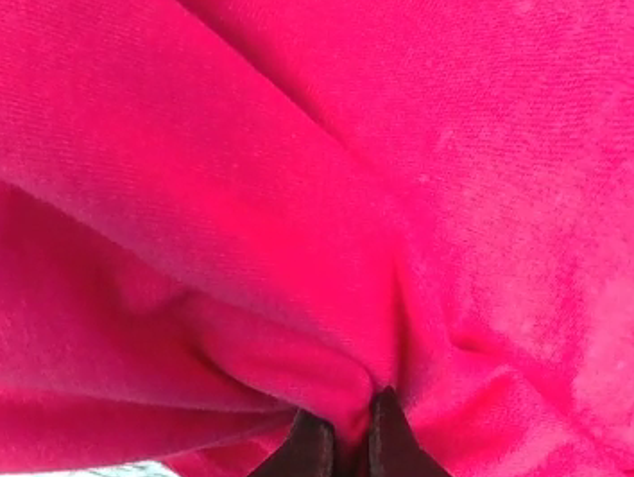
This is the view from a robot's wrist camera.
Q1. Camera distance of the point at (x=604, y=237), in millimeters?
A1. 141 millimeters.

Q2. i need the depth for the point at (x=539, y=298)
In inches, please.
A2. 5.6 inches.

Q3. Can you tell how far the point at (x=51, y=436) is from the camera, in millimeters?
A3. 131 millimeters.

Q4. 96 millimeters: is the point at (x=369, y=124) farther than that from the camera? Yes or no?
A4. Yes.

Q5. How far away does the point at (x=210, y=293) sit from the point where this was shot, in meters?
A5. 0.120 meters.

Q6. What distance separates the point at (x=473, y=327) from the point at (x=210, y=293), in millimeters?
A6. 55 millimeters.

